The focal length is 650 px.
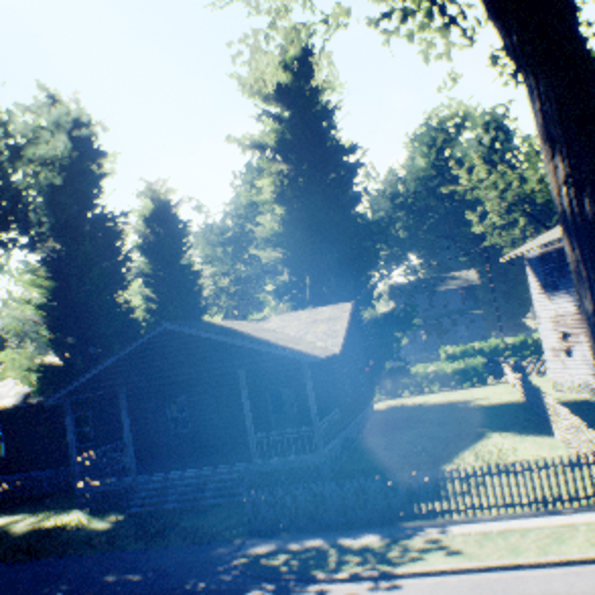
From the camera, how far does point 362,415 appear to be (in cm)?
3320

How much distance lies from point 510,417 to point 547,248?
31.7ft

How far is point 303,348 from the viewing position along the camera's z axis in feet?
83.6

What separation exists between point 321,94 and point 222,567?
33925 mm

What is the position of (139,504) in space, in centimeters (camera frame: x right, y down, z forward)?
(-596, 768, 2441)

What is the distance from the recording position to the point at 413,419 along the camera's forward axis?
35949 millimetres

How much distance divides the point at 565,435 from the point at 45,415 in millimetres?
23421

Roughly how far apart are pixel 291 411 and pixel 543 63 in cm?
3645

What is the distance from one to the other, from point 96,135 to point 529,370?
37549mm

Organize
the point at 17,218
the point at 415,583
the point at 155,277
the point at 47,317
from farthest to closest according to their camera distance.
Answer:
the point at 155,277 → the point at 47,317 → the point at 17,218 → the point at 415,583

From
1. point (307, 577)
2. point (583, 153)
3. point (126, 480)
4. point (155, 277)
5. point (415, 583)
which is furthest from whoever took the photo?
point (155, 277)

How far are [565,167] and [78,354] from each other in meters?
30.7

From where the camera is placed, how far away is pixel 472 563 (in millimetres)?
13631

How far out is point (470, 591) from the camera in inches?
494

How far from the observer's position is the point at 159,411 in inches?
1199

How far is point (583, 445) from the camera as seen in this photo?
19.0 metres

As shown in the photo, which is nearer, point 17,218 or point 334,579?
point 334,579

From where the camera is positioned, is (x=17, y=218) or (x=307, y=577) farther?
(x=17, y=218)

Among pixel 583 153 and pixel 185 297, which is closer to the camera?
pixel 583 153

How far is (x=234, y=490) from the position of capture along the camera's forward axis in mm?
23220

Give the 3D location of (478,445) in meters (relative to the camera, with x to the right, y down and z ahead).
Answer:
(7.04, 5.76, 25.97)

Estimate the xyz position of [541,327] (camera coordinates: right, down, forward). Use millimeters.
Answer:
(13721, 1650, 37329)

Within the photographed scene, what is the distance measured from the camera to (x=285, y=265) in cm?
4144
